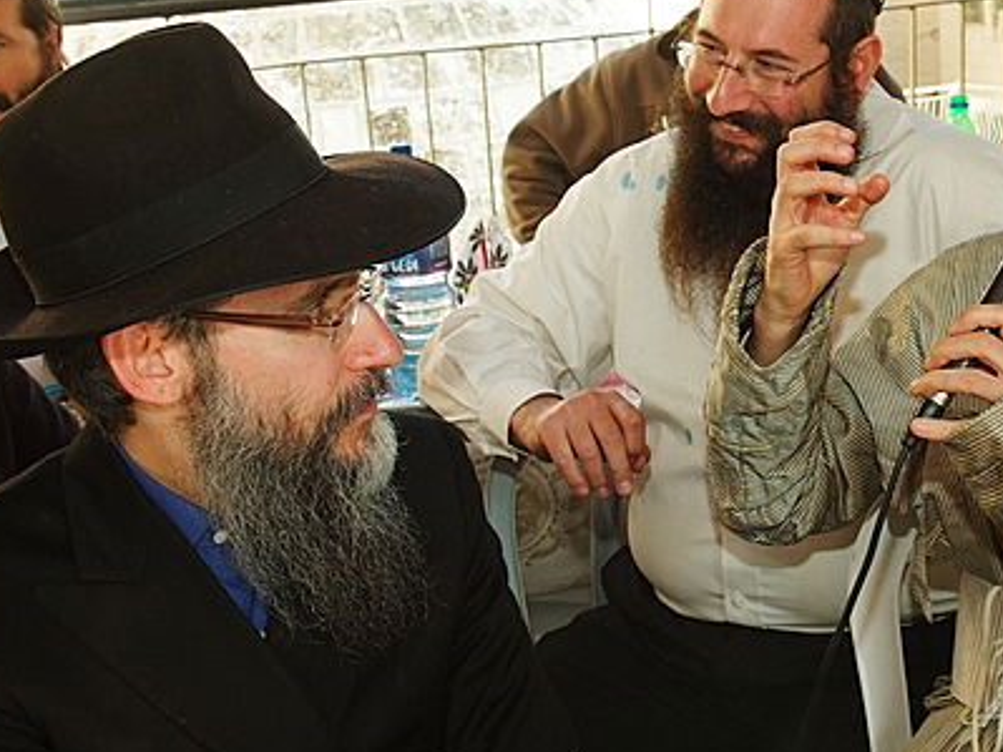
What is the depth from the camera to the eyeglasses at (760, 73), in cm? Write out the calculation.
Edge pixels: (676, 54), (824, 72)
True size across the view ~ 14.3 cm
Size in the image = sqrt((824 - 676)**2 + (72 - 54)**2) = 149 px
Focal length ~ 1840 px
Depth = focal length * true size / size in the image = 1840 * 14.3 / 149 = 176.6 cm
